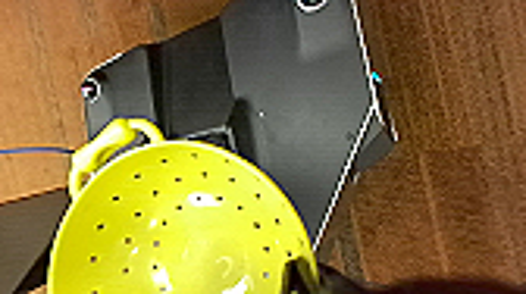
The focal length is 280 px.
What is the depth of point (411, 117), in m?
0.63
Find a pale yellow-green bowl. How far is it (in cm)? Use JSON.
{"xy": [180, 226], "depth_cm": 15.0}
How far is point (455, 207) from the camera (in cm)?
62.0
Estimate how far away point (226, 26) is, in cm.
49.6
